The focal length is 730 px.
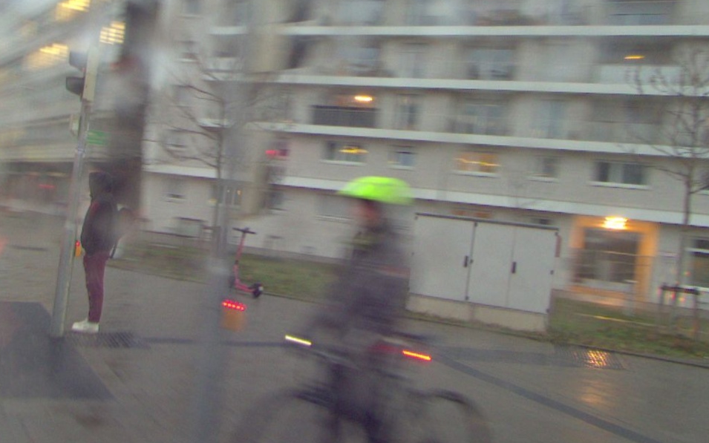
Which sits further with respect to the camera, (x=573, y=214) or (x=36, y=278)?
(x=573, y=214)

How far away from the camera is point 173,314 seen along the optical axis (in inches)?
407

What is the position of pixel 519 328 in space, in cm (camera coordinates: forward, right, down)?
(1375, 287, 184)

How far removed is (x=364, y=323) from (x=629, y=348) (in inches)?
432

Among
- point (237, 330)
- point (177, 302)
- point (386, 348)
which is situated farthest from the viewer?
point (177, 302)

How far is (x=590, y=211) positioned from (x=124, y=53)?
30610mm

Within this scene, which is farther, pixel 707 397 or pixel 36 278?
pixel 36 278

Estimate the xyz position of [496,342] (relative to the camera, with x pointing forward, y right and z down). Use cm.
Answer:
(1385, 250, 210)

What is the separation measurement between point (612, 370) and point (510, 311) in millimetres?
3155

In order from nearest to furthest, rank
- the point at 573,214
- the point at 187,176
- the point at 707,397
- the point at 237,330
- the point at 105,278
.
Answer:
the point at 237,330
the point at 105,278
the point at 707,397
the point at 573,214
the point at 187,176

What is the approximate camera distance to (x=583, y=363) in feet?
36.5

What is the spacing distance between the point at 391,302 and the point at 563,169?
36.6 metres

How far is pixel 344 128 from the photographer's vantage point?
4164cm

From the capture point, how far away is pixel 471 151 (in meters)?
40.4

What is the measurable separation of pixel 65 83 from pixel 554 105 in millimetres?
34987

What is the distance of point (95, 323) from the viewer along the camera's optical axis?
830cm

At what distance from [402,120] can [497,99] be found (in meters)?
5.07

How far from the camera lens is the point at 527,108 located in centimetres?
3957

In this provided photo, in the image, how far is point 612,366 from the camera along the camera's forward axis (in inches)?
446

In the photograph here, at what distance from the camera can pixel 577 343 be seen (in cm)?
1324

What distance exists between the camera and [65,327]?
7.84 meters

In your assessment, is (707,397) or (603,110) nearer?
(707,397)

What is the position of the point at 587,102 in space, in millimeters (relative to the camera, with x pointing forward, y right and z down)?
(38784, 11340, -5687)
